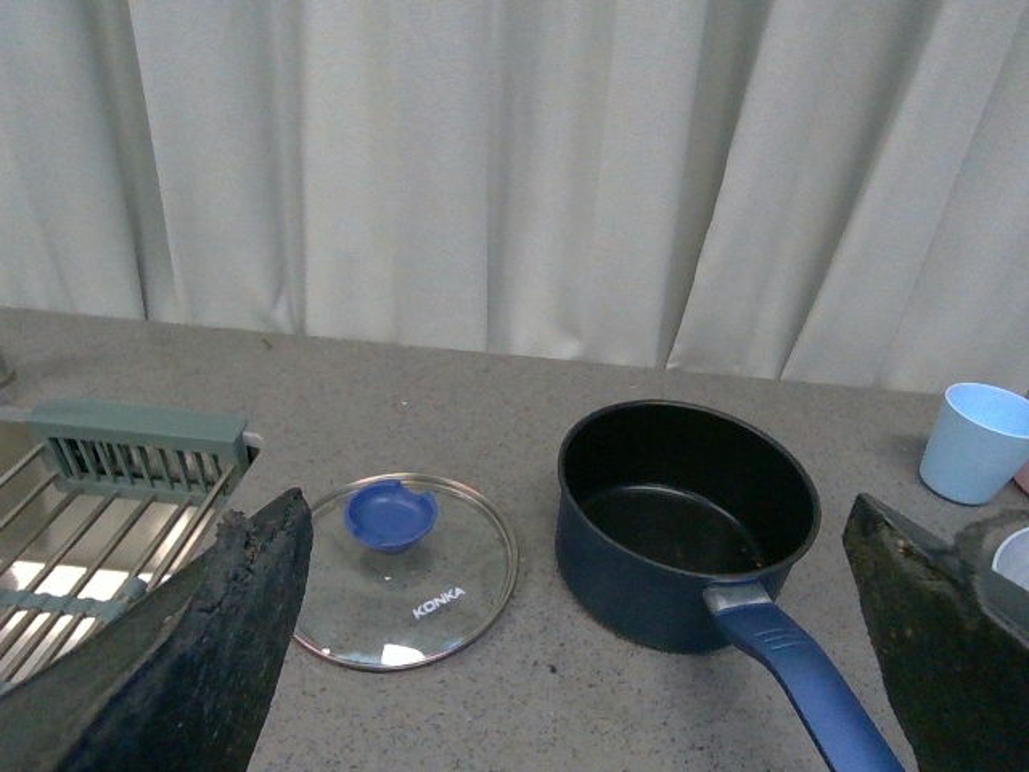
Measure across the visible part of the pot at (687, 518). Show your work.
Actual size ~ 13.7 cm
Edge pixels: (702, 652), (810, 481)
Size in the image = sqrt((810 - 702)**2 + (652 - 481)**2) = 202 px
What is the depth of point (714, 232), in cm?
59.8
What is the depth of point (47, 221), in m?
0.665
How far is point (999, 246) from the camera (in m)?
0.610
